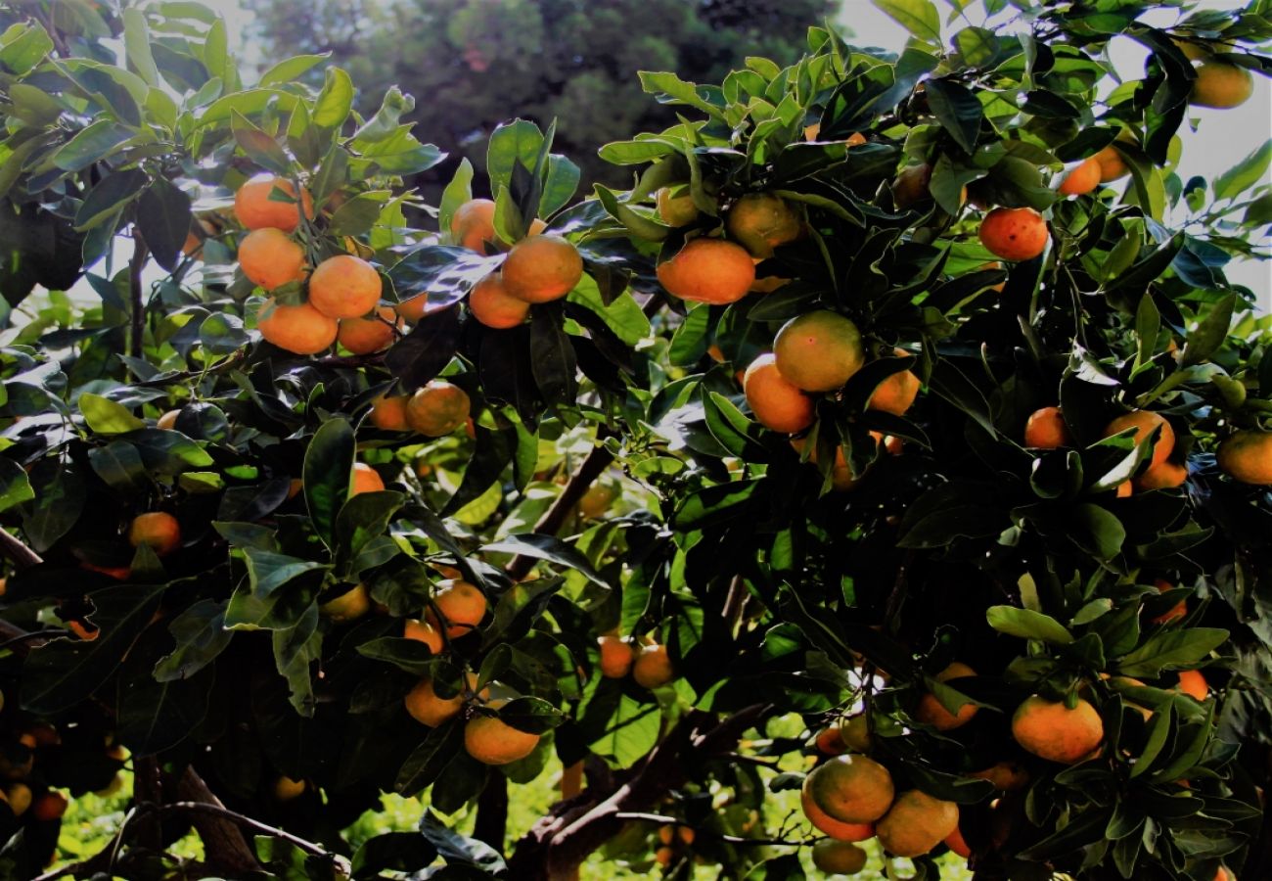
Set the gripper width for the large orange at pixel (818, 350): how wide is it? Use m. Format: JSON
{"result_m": 0.07}
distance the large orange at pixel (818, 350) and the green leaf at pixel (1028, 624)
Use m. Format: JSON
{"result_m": 0.26}
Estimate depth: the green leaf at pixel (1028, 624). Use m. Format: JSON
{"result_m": 1.35}
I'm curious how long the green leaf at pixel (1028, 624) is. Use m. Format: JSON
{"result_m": 0.07}
